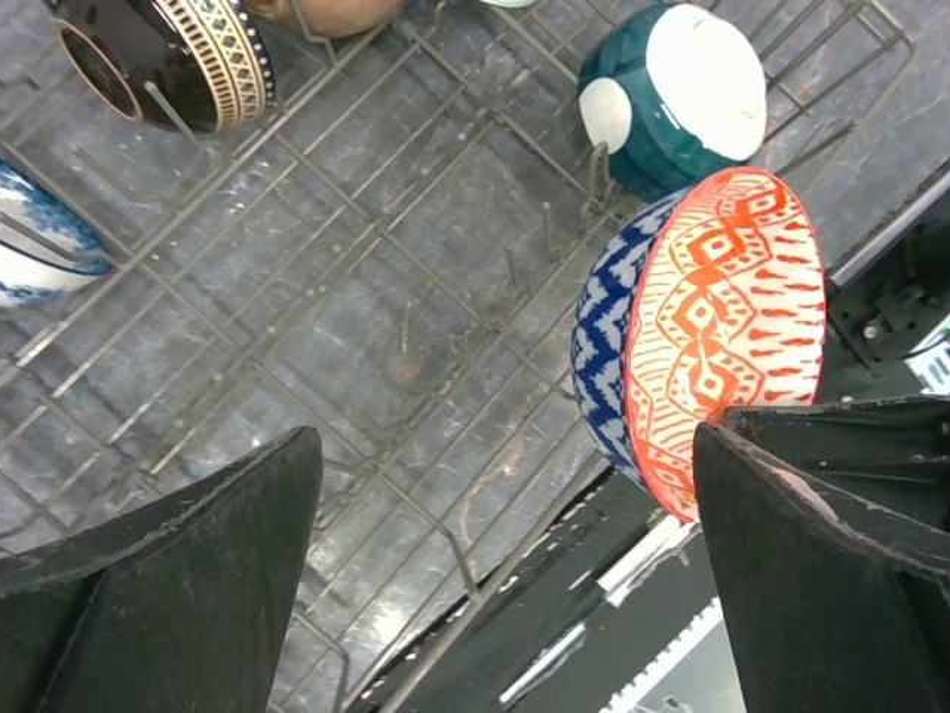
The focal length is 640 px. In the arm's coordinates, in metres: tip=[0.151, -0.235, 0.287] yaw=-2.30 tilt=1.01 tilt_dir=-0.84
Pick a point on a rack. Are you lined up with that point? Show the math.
Rack: pixel (352, 244)
Where the gripper would land, going straight down: (440, 436)
Offset right in the image: about -0.058 m
Offset up in the image: about 0.125 m
Image right, in the arm's axes = (cos(yaw), sin(yaw)) = (cos(-2.30), sin(-2.30)) = (-0.666, -0.746)
Image up, in the arm's axes = (-sin(yaw), cos(yaw)) = (0.746, -0.666)
Move = offset right * image right + offset up * image up = -0.058 * (-0.666, -0.746) + 0.125 * (0.746, -0.666) = (0.132, -0.040) m
Goal = tip + move = (0.151, -0.235) + (0.132, -0.040) = (0.283, -0.275) m
Length of the move = sqrt(0.132^2 + (-0.040)^2) = 0.138 m
Lined up (within 0.02 m)? 0.138 >= 0.02, so no
